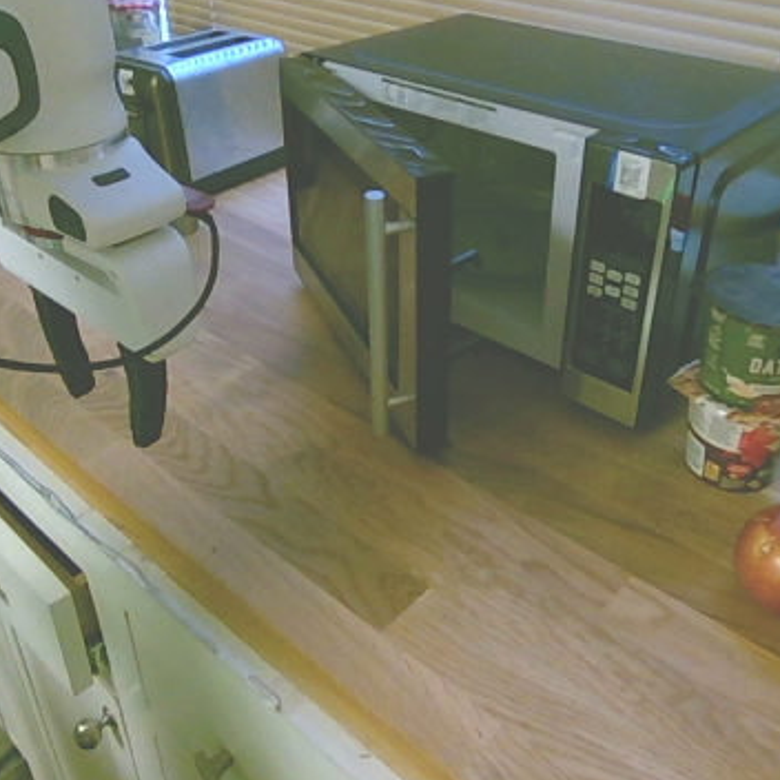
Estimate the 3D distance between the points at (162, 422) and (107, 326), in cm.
9.5
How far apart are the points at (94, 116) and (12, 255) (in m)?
0.160
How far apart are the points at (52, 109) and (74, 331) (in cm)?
20.5
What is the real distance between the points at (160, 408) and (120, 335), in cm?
8.2
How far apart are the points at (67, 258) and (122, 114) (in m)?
0.100
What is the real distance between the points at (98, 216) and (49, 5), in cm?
11.3
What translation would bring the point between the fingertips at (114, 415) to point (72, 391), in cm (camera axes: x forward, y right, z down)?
1.2, -3.6, -1.7
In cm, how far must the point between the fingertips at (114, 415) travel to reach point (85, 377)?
4.2
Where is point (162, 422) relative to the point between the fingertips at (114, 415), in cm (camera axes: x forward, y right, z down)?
-2.9, 4.4, 0.1
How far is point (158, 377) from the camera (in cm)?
59.0
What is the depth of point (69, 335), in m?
0.641
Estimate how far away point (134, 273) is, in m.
0.502
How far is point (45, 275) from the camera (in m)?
0.587
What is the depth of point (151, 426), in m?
0.610
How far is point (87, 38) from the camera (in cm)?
48.7
